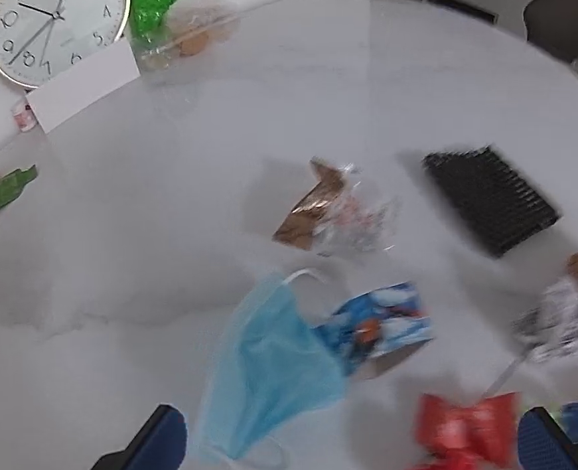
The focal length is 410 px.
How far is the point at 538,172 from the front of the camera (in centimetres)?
40.9

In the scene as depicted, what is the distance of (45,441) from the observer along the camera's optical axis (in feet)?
0.942

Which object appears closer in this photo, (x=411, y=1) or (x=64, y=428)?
(x=64, y=428)

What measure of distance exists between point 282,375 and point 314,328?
0.084m

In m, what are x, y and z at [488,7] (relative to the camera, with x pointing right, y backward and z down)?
(0.993, -1.780, -1.284)

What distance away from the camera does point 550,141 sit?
1.456 feet

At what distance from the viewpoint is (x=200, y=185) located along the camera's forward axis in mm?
445

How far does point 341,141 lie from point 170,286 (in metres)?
0.246

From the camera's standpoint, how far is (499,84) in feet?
1.734

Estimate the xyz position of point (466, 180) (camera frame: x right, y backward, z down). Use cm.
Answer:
(17.5, -38.4, -5.9)

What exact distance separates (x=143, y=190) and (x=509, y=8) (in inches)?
82.51

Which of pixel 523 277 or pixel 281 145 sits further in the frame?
pixel 281 145

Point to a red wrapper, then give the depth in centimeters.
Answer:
(468, 425), 23.6 centimeters

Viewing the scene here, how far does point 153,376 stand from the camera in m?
0.315

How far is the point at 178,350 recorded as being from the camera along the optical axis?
32.6 centimetres

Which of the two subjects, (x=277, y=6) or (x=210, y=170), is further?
(x=277, y=6)

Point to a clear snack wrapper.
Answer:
(336, 213)

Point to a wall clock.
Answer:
(57, 14)

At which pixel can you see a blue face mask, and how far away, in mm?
(269, 376), 229 mm

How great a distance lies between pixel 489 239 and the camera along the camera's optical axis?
33.6 cm

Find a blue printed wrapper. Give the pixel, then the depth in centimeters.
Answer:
[382,326], 26.9 centimeters

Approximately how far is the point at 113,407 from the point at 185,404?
69 millimetres
